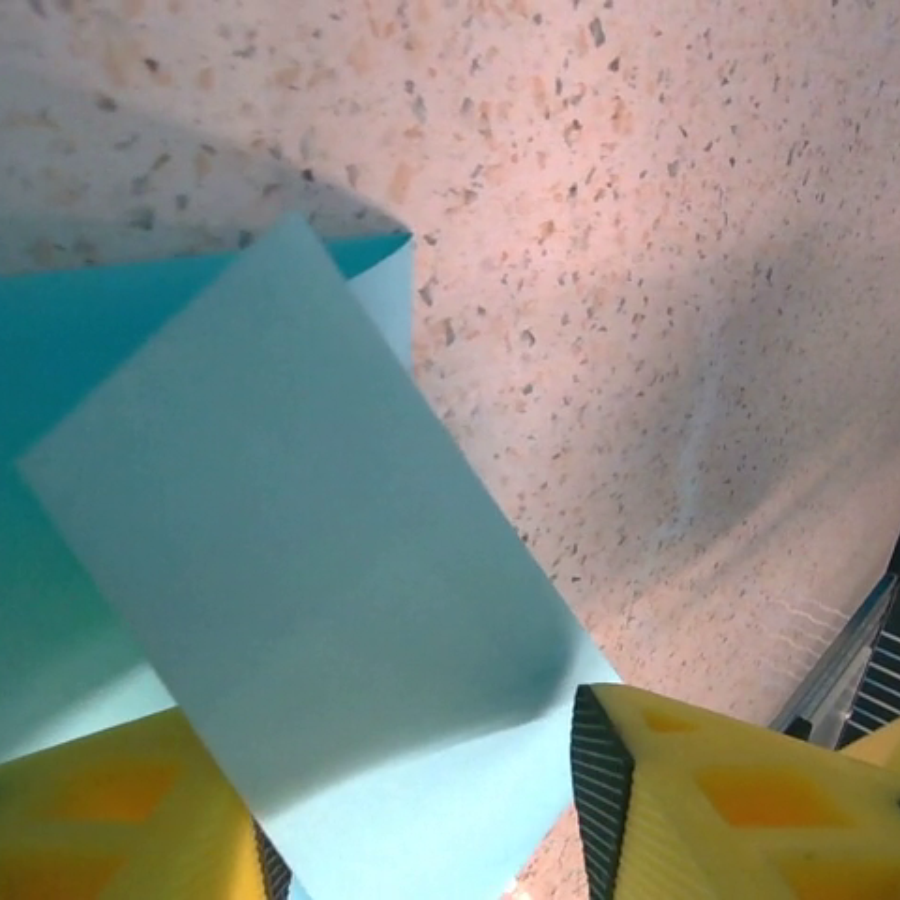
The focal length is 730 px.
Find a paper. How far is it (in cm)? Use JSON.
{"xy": [261, 492], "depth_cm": 6.9}
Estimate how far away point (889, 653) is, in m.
0.673
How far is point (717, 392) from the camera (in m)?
0.209
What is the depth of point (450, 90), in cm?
10.3
